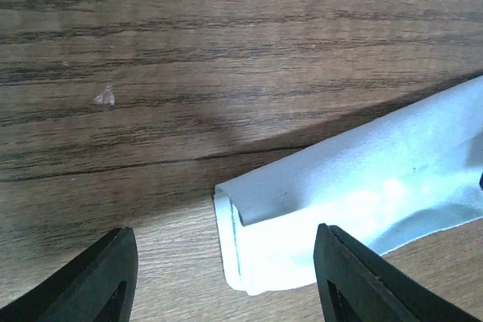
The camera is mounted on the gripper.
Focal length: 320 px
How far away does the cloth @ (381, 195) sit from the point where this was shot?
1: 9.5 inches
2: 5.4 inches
2
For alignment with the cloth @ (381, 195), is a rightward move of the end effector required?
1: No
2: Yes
2
